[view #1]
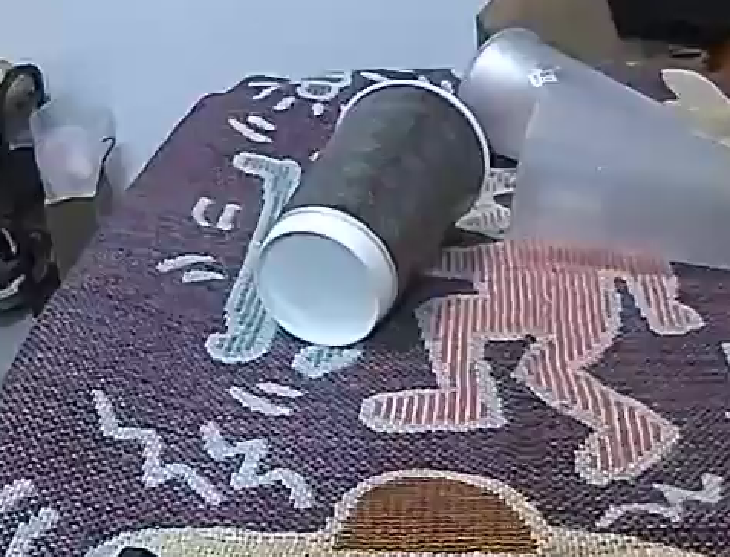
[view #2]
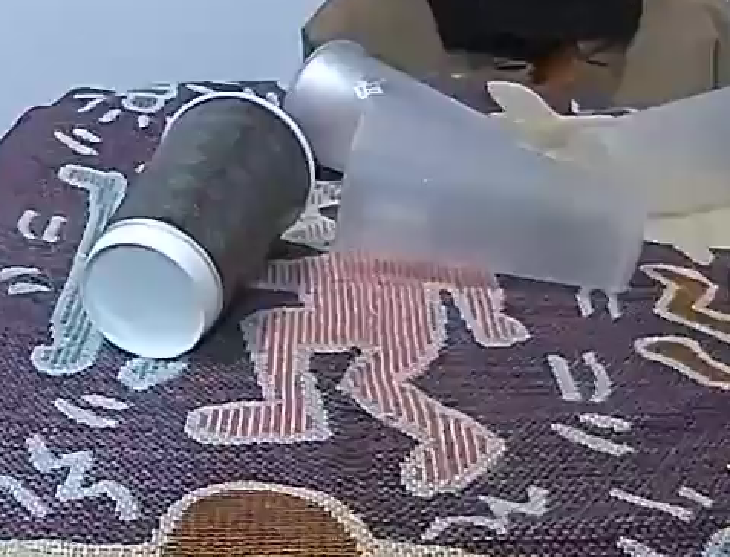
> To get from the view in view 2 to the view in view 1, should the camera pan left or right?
left
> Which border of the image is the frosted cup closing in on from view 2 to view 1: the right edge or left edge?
right edge
